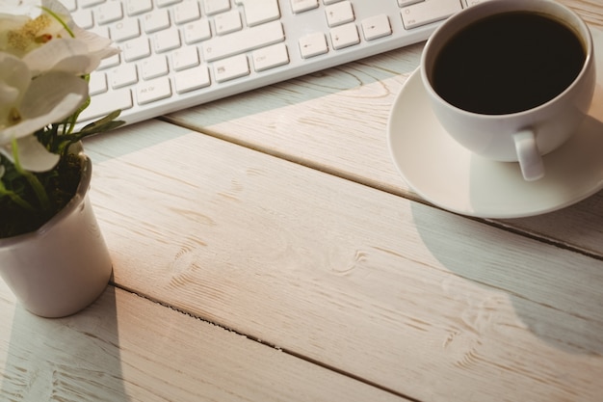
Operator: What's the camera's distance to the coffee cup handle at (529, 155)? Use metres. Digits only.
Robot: 0.571
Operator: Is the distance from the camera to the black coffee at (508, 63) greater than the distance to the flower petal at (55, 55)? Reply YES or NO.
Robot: YES
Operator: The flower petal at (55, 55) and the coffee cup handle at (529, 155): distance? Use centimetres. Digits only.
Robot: 24.7
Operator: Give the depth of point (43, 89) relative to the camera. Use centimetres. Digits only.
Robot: 53.2
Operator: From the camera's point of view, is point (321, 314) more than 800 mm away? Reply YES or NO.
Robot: NO
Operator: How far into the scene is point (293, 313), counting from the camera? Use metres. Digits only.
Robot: 0.634
